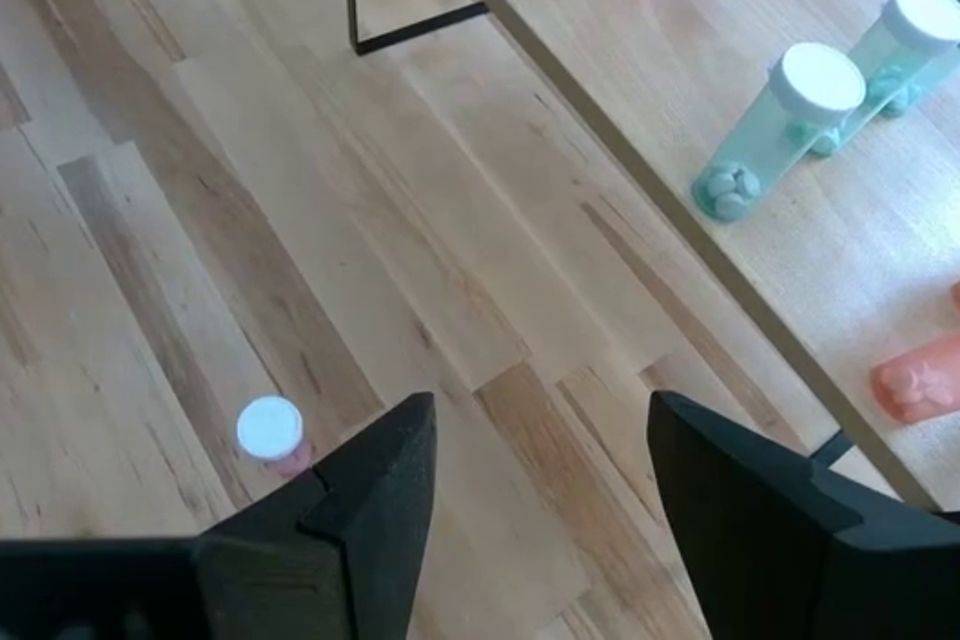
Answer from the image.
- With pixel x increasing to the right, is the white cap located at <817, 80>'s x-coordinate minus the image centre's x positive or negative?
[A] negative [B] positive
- [B]
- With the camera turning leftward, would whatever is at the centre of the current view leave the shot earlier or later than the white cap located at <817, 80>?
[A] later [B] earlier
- [A]
